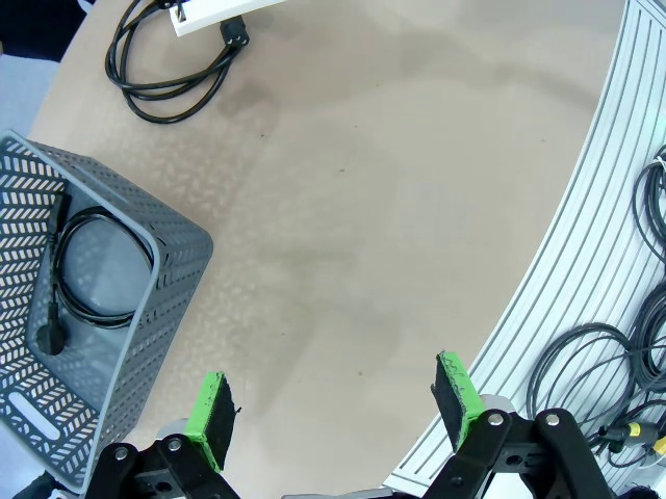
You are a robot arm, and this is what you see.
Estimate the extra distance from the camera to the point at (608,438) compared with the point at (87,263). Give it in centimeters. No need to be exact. 6 centimetres.
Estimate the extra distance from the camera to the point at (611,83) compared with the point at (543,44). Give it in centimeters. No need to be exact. 13 centimetres.
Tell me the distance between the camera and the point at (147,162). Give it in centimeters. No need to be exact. 35 centimetres.
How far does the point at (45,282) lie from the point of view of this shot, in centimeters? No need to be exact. 37 centimetres.
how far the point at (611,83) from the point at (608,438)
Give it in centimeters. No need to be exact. 56 centimetres.
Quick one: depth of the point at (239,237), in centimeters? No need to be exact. 35 centimetres.
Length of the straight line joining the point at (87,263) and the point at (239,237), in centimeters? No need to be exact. 19 centimetres.
